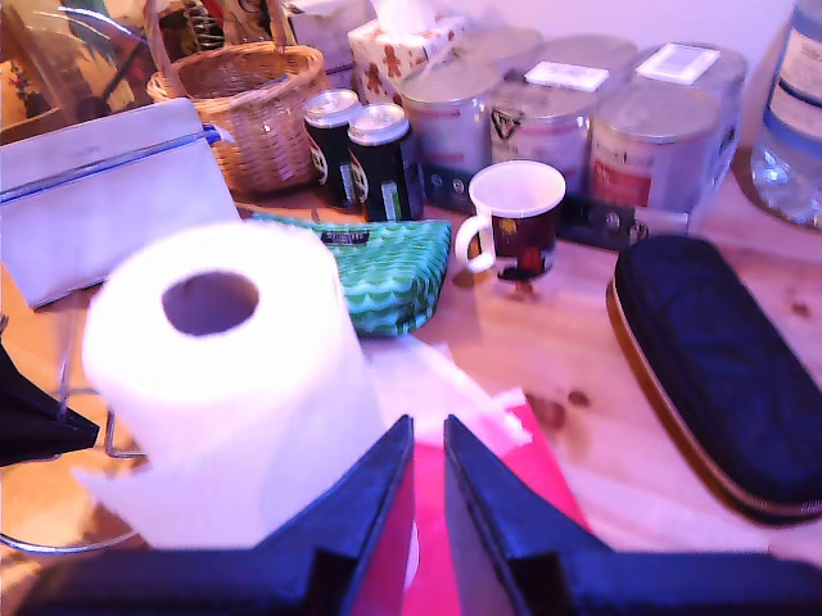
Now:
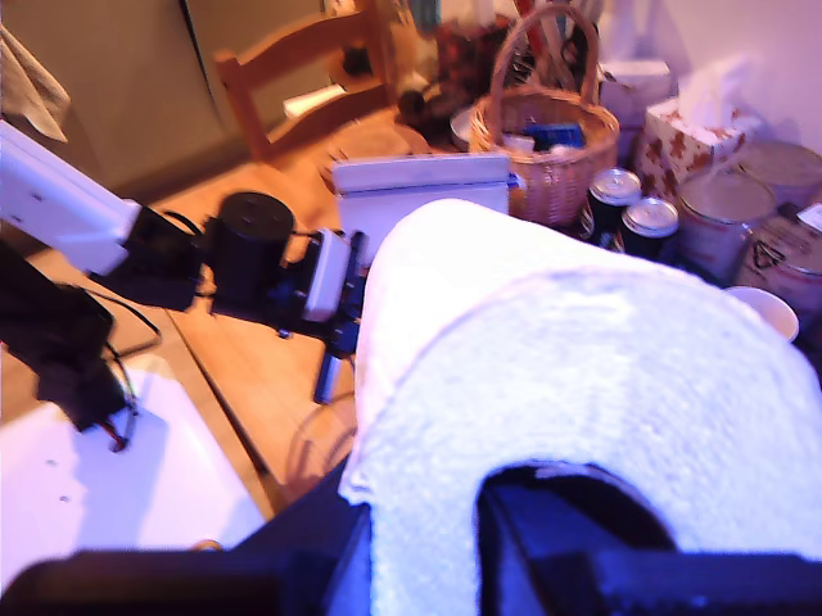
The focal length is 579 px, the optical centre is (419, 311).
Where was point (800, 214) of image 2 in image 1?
[529, 75]
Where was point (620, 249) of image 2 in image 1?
[360, 172]
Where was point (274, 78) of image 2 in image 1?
out of view
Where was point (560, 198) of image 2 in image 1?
[283, 147]
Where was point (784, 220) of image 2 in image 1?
[513, 84]
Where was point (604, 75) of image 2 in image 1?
[290, 10]
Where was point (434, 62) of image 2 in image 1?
[115, 66]
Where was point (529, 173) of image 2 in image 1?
[232, 123]
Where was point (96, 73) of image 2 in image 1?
out of view
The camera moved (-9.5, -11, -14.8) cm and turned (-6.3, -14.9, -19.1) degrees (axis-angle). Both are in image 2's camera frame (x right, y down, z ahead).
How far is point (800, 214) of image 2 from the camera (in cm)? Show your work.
Match in image 1: (529, 75)
Lens distortion: small
Without the rotation = (529, 75) rotated by (6.3, 14.9, 19.1) degrees = (804, 52)
Disparity in y = 52 − 214 = -162 px
Pixels from centre = 52 − 311 = -259 px
Depth = (focal length × move down − pixels from centre × move ahead) / disparity = (579 × (-11) − (-259) × (-14.8)) / (-162) = (-6369 − 3833.2) / (-162) = -10202.2 / (-162) = 63.0 cm
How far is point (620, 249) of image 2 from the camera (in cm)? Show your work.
Match in image 1: (360, 172)
Lens distortion: small
Without the rotation = (360, 172) rotated by (6.3, 14.9, 19.1) degrees = (572, 113)
Disparity in y = 113 − 249 = -136 px
Pixels from centre = 113 − 311 = -198 px
Depth = (focal length × move down − pixels from centre × move ahead) / disparity = (579 × (-11) − (-198) × (-14.8)) / (-136) = (-6369 − 2930.4) / (-136) = -9299.4 / (-136) = 68.4 cm
